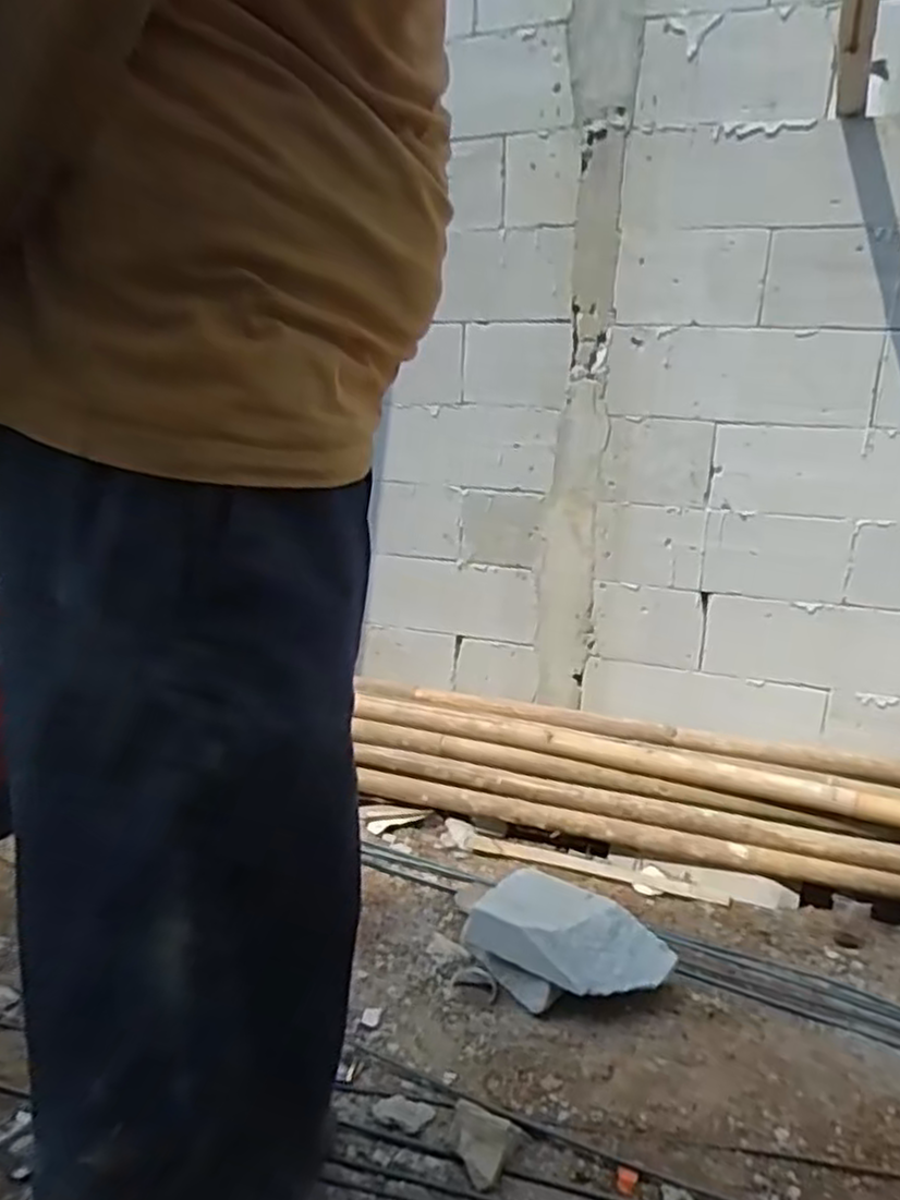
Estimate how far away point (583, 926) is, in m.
1.328
